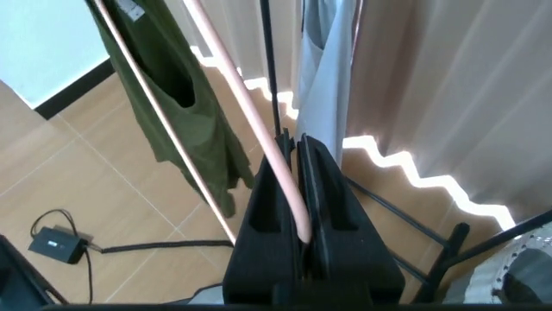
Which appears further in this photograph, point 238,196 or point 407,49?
point 238,196

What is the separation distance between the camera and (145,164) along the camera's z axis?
49.39 inches

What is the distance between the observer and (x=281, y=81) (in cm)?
131.6

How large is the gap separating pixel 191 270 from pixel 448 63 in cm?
105.2

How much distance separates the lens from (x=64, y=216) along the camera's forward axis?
1187mm

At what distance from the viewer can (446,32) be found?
671 millimetres

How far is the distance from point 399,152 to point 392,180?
12.6cm

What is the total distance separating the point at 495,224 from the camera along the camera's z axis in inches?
38.06

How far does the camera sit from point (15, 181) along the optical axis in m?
1.301

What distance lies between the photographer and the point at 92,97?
4.880 feet

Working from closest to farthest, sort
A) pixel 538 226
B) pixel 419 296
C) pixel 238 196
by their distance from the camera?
pixel 538 226, pixel 419 296, pixel 238 196

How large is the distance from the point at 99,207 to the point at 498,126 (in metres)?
1.483

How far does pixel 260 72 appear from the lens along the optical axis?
1.237 metres

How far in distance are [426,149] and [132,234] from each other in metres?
1.190

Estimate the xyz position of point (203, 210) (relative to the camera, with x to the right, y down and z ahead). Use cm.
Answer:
(-28.3, 22.0, 112.7)

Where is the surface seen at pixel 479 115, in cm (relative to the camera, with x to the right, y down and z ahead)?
(60.2, -11.7, 81.3)

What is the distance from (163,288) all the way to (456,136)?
3.752 ft

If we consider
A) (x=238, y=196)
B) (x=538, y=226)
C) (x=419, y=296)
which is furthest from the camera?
(x=238, y=196)

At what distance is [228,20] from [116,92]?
0.813m

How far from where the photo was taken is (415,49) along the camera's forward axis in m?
0.747

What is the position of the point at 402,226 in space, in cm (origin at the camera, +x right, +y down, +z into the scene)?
(46.1, 25.7, 100.6)
